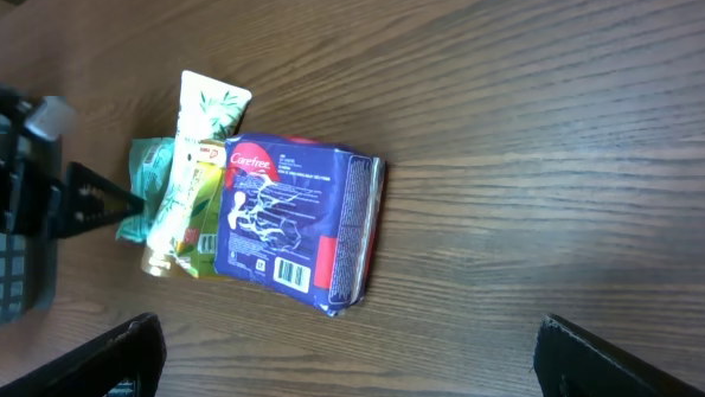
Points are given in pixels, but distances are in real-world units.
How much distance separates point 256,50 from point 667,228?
0.37m

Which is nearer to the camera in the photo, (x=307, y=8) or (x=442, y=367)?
(x=442, y=367)

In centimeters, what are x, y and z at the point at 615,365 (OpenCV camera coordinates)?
(4.7, 3.0, 6.8)

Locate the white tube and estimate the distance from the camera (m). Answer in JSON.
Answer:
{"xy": [197, 148], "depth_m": 0.373}

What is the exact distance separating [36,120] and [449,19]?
0.37 m

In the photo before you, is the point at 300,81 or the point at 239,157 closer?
the point at 239,157

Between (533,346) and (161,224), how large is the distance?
1.163 ft

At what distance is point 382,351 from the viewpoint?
308 millimetres

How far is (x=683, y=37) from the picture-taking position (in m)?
0.22

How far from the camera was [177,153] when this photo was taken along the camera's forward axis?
1.320 feet

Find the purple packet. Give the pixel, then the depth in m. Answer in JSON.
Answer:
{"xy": [297, 224], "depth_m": 0.284}

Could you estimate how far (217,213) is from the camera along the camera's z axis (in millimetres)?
356

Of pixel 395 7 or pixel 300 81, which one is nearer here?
pixel 395 7

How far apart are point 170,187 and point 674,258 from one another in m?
0.43

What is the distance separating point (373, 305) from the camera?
314mm

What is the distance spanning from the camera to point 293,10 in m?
0.37

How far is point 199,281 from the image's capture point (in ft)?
1.39

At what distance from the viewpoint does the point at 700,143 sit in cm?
21.5

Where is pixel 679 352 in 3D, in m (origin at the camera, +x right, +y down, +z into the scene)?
(0.182, 0.086, 0.216)
